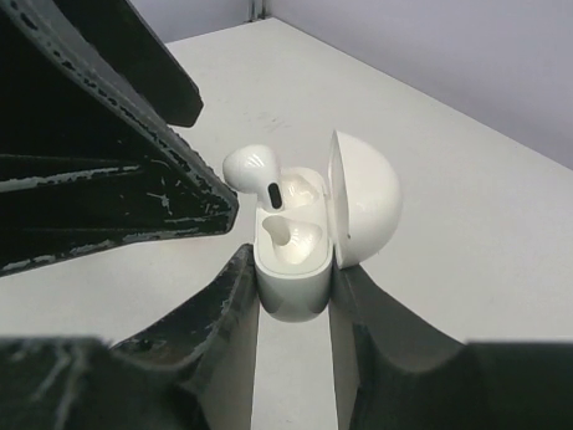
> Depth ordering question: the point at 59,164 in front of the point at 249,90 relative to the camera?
yes
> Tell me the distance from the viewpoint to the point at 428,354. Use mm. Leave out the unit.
71
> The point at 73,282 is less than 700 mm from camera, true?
yes
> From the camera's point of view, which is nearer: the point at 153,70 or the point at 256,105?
point at 153,70
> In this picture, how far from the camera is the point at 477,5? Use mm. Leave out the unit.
595
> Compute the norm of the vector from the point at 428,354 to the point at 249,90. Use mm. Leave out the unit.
610
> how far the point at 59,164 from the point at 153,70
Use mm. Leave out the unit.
79
